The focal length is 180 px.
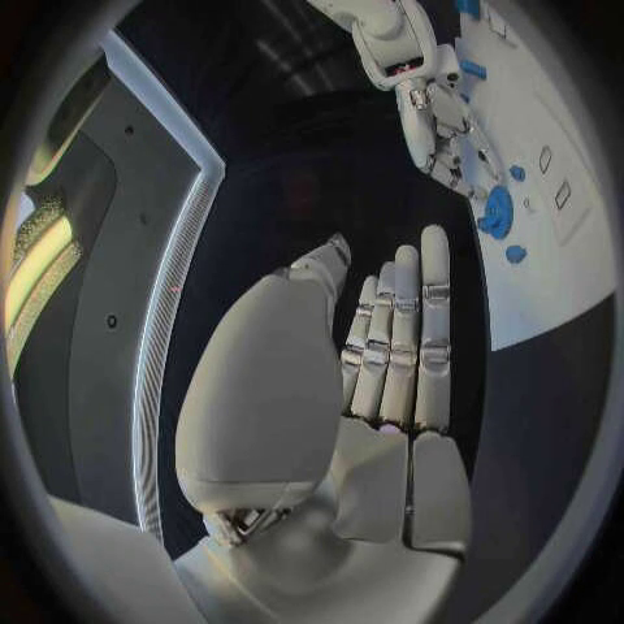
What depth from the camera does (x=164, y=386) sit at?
0.803 metres

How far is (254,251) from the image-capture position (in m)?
0.694

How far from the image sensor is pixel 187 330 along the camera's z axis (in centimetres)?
77.4

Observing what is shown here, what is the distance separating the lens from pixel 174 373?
2.516 ft

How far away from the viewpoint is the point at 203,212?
3.146 ft

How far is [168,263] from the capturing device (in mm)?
826

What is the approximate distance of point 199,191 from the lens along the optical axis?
0.928 meters

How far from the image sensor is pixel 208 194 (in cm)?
97.3
